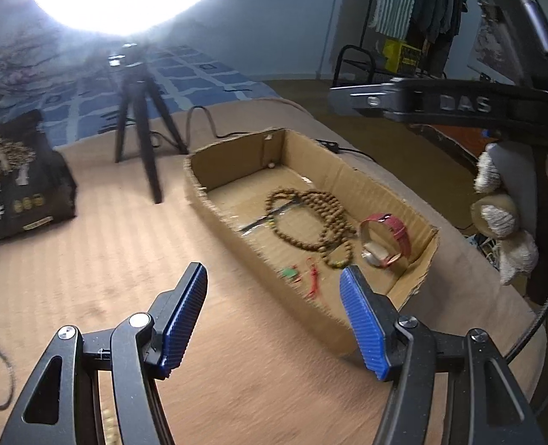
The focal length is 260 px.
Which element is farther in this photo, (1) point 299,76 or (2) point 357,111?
(1) point 299,76

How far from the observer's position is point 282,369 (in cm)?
19.8

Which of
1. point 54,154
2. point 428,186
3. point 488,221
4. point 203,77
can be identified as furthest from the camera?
point 428,186

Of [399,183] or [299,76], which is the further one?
[299,76]

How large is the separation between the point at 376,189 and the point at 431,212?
6.44 inches

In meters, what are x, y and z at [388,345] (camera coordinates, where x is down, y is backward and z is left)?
(0.039, -0.069, -0.035)

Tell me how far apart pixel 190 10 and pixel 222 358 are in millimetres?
1645

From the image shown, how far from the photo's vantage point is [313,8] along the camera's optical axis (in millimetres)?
1423

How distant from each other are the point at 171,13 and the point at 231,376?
365 millimetres

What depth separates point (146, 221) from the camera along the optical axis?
0.950 feet

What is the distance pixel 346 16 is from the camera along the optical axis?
158.2 cm

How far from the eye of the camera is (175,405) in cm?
16.2

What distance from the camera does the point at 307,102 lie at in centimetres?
150.2

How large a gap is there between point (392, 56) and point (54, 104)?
7.068 ft

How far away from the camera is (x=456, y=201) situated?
0.989 m

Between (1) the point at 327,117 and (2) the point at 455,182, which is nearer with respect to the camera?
(2) the point at 455,182

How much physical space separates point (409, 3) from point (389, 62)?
56.7 centimetres

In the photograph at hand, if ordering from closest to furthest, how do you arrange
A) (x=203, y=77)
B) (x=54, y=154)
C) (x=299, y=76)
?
(x=54, y=154) < (x=203, y=77) < (x=299, y=76)

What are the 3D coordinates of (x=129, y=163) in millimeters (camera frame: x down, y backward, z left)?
(-90, -362, 229)

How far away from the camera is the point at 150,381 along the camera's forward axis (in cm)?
5.6

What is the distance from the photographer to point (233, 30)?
4.310ft

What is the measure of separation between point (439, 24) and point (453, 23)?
27.4 centimetres

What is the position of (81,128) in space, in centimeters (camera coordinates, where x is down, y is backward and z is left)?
(-20.0, -44.3, 43.1)
